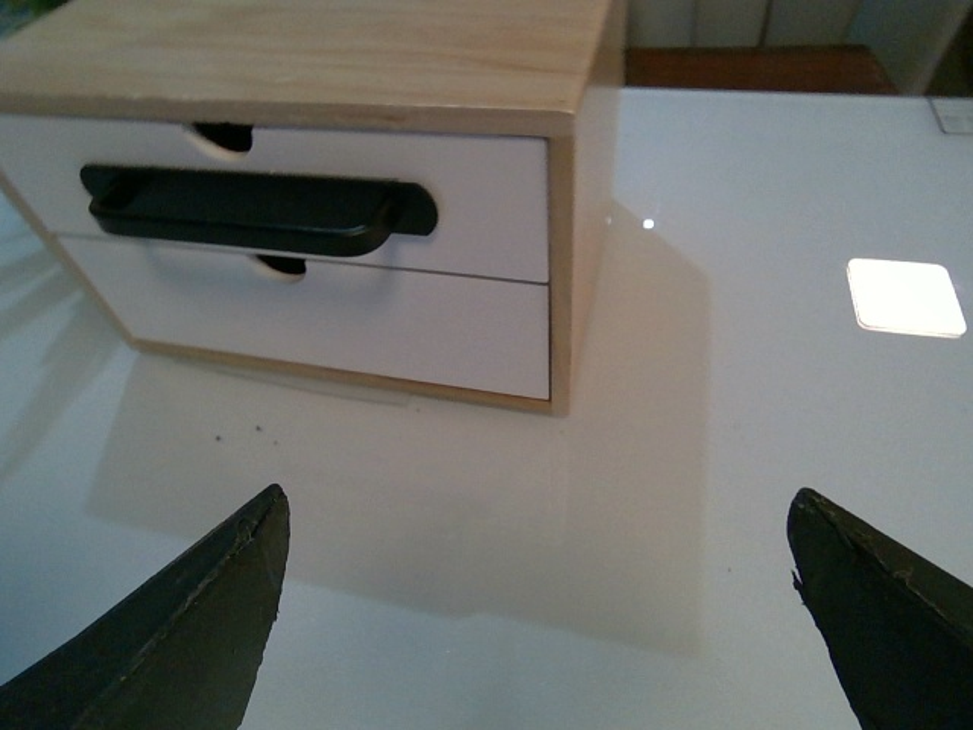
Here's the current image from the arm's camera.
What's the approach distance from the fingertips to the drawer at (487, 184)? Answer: The drawer at (487, 184): 0.205 m.
